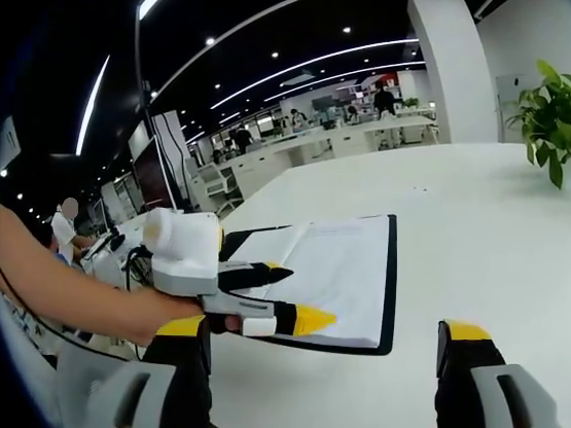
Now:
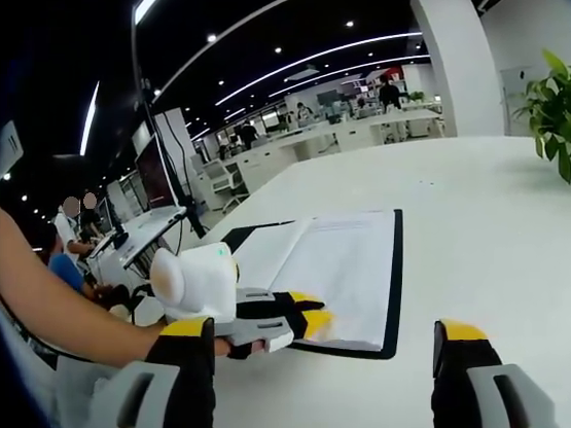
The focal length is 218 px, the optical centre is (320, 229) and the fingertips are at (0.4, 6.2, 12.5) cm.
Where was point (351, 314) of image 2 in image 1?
[348, 314]
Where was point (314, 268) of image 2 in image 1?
[311, 271]
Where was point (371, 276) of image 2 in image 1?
[367, 278]
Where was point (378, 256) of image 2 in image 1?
[373, 260]
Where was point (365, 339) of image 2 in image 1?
[363, 336]
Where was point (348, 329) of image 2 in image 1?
[345, 328]
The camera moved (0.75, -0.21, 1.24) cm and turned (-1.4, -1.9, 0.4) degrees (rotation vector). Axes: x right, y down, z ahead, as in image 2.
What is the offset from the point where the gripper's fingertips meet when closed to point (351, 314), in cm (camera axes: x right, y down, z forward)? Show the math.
Same point in image 1: (348, 314)
Lens distortion: small
Corrected for the turn = (348, 314) rotated by (1.4, 1.9, -0.4) degrees = (356, 308)
Shift in y = 308 − 314 = -6 px, too small to triangulate
Depth ≈ 24.8 cm
Right of the camera ≈ 3.7 cm
Down from the camera ≈ 10.3 cm
From the fingertips = (right, down, depth) − fingertips = (3.7, 10.3, 24.8) − (0.4, 6.2, 12.5) = (3.3, 4.1, 12.3) cm
Is that point where the fingertips would close? no
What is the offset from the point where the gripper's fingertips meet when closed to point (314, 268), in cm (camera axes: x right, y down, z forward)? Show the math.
Same point in image 1: (311, 271)
Lens distortion: small
Corrected for the turn = (311, 271) rotated by (1.4, 1.9, -0.4) degrees = (319, 266)
Shift in x = 319 − 314 = 5 px, too small to triangulate
Depth ≈ 34.9 cm
Right of the camera = (x − centre x) × depth ÷ focal length = (314 − 320) × 34.9 ÷ 218 = -1.0 cm
Down from the camera = (y − centre y) × depth ÷ focal length = (268 − 229) × 34.9 ÷ 218 = 6.2 cm
From the fingertips = (right, down, depth) − fingertips = (-1.0, 6.2, 34.9) − (0.4, 6.2, 12.5) = (-1.4, 0.0, 22.4) cm
Is that point where the fingertips would close? no
